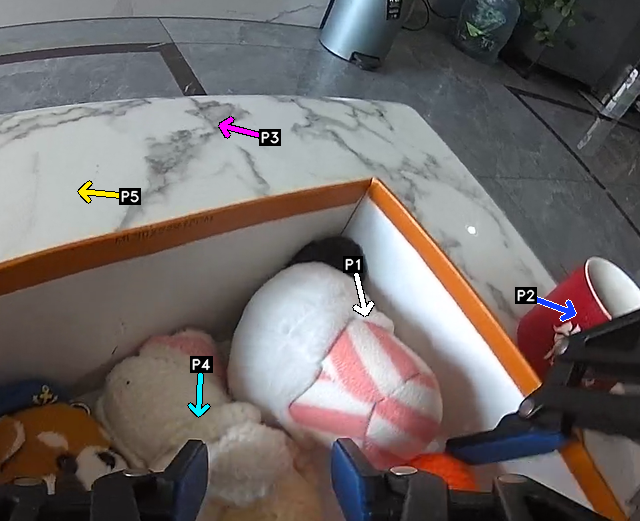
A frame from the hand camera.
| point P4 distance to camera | 193 mm |
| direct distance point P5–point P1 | 225 mm |
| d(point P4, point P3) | 301 mm |
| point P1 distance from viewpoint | 221 mm |
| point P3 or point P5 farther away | point P3 |
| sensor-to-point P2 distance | 320 mm |
